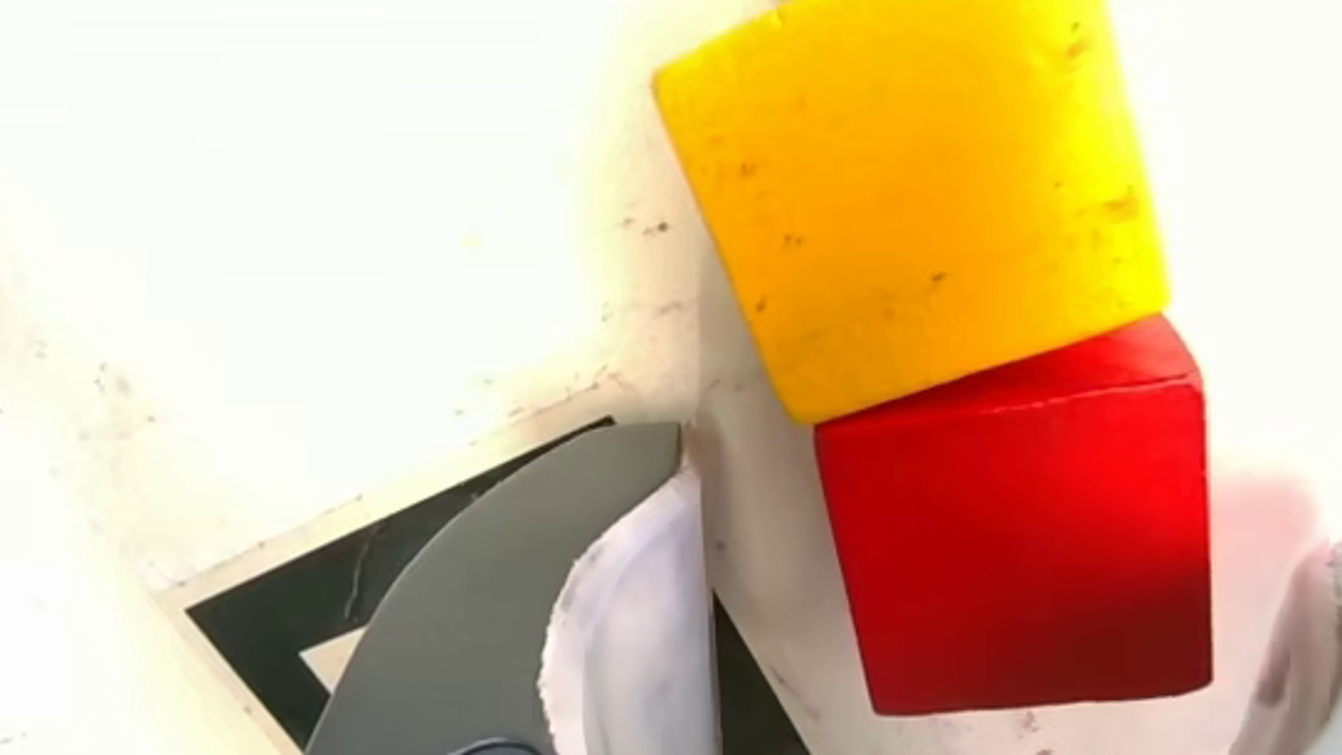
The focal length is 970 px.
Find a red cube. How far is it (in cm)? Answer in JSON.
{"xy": [1022, 526], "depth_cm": 10.6}
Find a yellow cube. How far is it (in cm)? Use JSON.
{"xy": [921, 154], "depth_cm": 9.0}
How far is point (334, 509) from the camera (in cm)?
17.5
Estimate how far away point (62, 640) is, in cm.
20.8
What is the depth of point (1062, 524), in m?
0.105
